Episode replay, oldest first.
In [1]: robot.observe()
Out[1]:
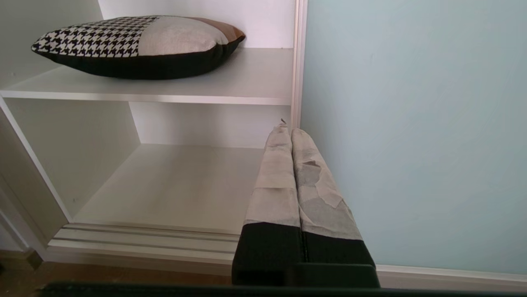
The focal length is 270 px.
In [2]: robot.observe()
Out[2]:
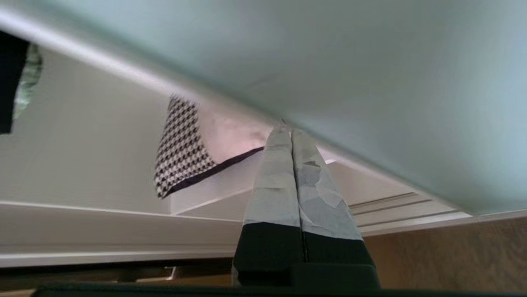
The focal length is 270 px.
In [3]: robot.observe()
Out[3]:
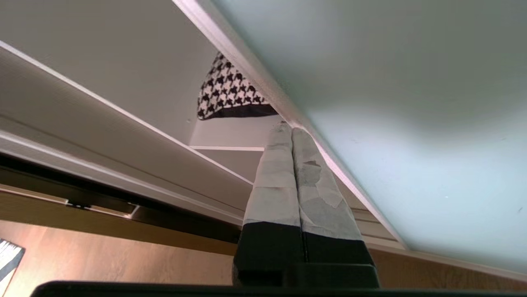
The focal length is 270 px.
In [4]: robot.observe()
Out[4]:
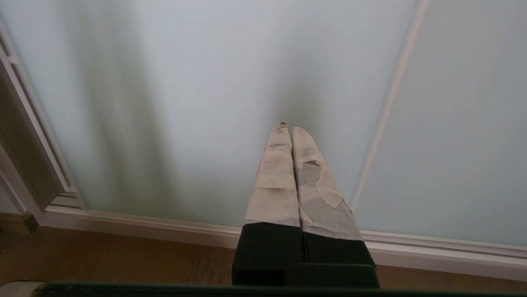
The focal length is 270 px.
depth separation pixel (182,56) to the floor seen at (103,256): 10.9 inches
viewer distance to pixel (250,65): 21.8 inches
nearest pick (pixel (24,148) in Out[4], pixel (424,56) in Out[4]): Pixel (424,56) in Out[4]
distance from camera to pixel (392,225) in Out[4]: 31.2 inches
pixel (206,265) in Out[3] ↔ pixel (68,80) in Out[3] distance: 35.2 inches
